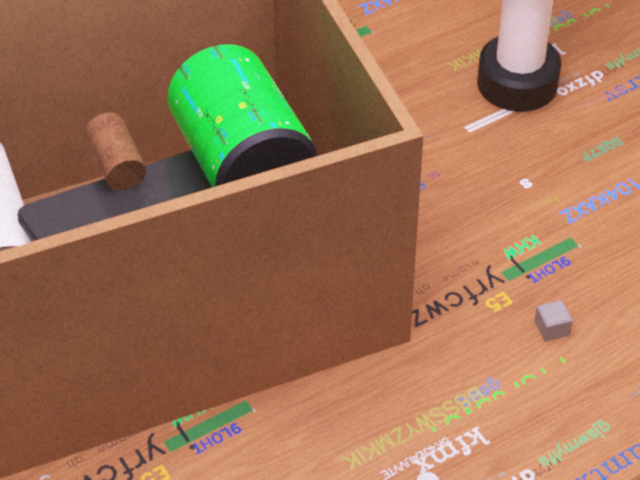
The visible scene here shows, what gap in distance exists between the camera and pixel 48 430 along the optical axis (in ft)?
3.696

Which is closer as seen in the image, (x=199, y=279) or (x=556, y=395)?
(x=199, y=279)

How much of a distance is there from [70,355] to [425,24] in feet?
1.764

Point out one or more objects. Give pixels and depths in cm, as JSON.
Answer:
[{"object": "block", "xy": [553, 320], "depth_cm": 121.1}, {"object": "can", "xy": [235, 115], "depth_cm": 108.5}]

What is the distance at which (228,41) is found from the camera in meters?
1.281

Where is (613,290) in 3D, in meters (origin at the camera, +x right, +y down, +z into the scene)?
(0.228, 0.039, 1.257)

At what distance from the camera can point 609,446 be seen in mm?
1162

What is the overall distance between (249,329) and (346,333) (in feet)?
0.279

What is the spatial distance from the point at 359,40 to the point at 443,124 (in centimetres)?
27.2

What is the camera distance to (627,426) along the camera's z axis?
1.173 meters

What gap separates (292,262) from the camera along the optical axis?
1.100 meters

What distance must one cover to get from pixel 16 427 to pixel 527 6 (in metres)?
0.532

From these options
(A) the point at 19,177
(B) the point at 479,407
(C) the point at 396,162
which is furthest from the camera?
(A) the point at 19,177

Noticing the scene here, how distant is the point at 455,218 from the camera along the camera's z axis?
4.286 feet

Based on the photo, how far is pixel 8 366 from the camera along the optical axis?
1060mm

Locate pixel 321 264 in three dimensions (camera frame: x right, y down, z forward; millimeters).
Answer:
(1, 17, 1114)

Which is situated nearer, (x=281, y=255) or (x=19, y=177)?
(x=281, y=255)

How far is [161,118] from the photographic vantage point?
131.3 centimetres
